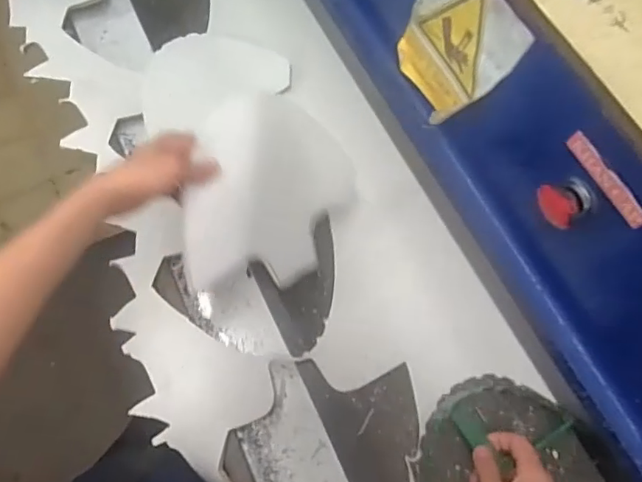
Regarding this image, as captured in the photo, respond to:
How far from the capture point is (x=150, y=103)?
70.6 cm

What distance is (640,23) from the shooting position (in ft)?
1.42

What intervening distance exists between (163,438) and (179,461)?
36 mm

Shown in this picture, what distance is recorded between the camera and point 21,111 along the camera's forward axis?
1751 millimetres

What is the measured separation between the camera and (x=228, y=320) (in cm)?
66.4

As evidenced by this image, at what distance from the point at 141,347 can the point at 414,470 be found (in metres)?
0.33

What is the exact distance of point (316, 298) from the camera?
65.6cm

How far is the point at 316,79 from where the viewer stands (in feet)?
2.46

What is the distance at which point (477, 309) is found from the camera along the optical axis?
2.215 ft

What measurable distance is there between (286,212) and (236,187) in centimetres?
7.2

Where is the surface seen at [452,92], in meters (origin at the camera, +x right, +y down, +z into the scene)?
(0.133, -0.153, 0.546)

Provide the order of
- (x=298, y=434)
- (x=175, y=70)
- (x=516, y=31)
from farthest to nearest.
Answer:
(x=175, y=70)
(x=298, y=434)
(x=516, y=31)

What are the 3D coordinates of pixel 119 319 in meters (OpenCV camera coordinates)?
(-0.244, 0.095, 0.625)

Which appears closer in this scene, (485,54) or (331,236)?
(485,54)

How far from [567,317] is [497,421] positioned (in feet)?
0.55

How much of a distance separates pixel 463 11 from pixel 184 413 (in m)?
0.51

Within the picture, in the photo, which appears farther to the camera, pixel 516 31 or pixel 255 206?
pixel 255 206

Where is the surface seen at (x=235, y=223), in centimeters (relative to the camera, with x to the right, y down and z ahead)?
(-9.2, -1.9, 55.6)

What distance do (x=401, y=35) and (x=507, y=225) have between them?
0.760 ft

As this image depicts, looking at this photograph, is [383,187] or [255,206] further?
[383,187]

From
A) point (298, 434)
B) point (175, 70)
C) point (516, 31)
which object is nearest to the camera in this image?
point (516, 31)

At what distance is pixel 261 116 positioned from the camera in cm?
54.4

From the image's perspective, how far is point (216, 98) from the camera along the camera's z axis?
70.3 centimetres
